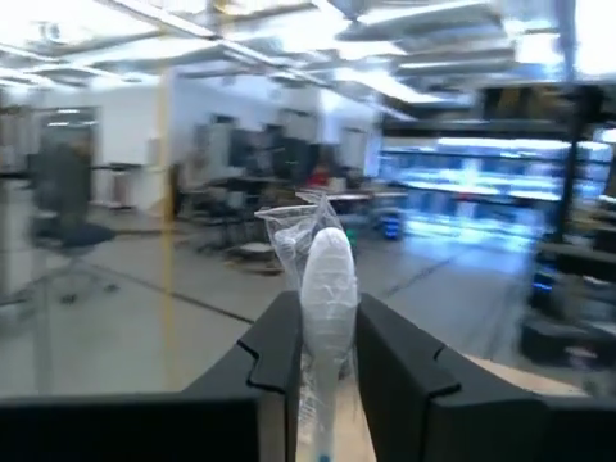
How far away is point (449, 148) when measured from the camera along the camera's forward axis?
18.154 feet

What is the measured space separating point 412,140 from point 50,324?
469.7 centimetres

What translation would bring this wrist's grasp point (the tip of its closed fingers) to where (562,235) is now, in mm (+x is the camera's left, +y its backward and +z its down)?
(-633, -957, -8)

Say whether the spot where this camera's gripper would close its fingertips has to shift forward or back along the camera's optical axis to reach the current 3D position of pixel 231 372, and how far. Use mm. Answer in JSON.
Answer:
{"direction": "back", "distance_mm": 45}

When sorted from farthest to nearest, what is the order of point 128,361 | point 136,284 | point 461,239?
point 461,239
point 136,284
point 128,361

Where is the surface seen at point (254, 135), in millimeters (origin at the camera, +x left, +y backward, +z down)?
(620, -4778, -1100)

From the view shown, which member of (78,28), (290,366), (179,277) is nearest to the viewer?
(290,366)

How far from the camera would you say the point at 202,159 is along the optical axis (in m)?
4.92

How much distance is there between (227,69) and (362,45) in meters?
1.77

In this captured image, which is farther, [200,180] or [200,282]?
[200,180]

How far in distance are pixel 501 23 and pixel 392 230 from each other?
107.41 inches

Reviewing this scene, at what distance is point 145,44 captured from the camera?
527.4 centimetres

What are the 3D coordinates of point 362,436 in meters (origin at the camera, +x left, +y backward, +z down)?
(-0.058, -0.445, 0.221)

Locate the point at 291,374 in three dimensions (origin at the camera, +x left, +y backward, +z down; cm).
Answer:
(0.3, -6.6, 2.3)

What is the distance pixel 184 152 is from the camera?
18.045ft

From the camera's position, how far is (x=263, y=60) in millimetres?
5355

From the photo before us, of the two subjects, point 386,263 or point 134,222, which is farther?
point 134,222

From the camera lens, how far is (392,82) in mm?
5573

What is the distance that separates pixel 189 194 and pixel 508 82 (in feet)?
13.65

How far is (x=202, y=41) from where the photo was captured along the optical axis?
5221 mm

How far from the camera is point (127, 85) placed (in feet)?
17.65

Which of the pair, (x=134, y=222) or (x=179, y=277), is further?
(x=134, y=222)

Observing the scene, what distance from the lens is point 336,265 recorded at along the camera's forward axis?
0.10 metres

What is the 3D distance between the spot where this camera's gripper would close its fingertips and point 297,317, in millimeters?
22

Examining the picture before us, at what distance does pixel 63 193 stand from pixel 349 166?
3.66 metres

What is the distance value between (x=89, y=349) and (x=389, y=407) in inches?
104.07

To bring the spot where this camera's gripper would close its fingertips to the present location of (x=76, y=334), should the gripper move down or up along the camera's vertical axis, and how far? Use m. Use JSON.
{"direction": "down", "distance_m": 0.615}
